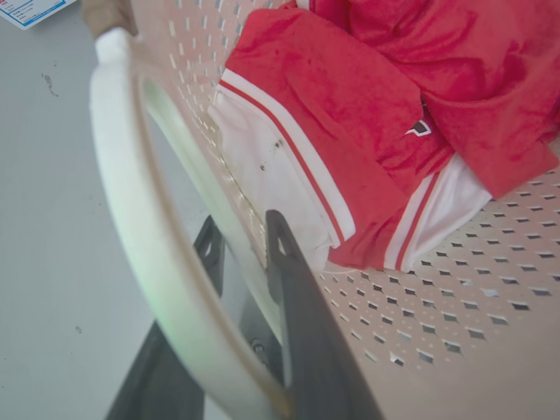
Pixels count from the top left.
The point at <68, 373> lies at roughly 45.0 centimeters from the camera.
Seen from the camera, the point at <96, 203> lies at a depth of 44.1 centimeters.
Judging by eye, the point at <13, 58> is 40.8 centimeters from the camera.
Along the camera's viewing axis, the point at <10, 158> is 42.7 centimeters out.
